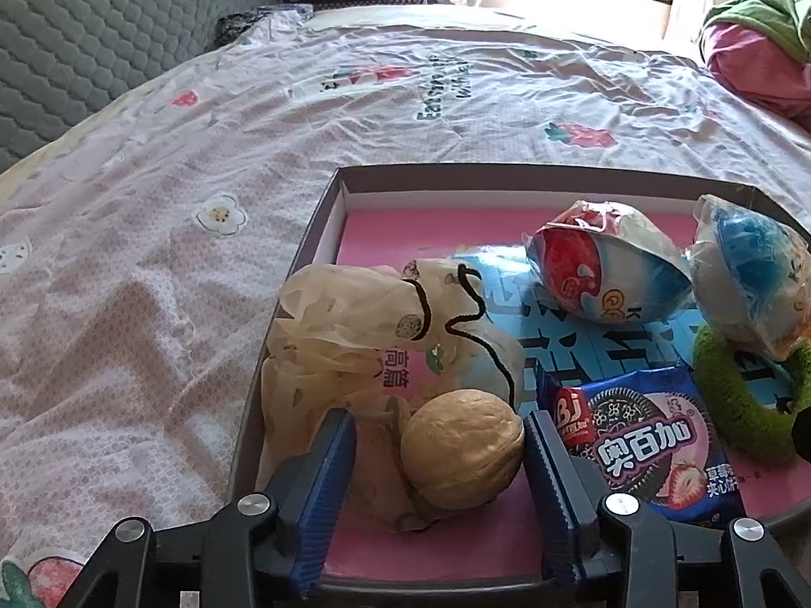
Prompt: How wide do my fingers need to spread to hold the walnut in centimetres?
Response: 3.1 cm

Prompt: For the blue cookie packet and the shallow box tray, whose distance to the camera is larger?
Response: The shallow box tray

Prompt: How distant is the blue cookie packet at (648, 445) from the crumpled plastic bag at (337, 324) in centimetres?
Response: 9.8 cm

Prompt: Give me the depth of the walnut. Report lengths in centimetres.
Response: 9.9 cm

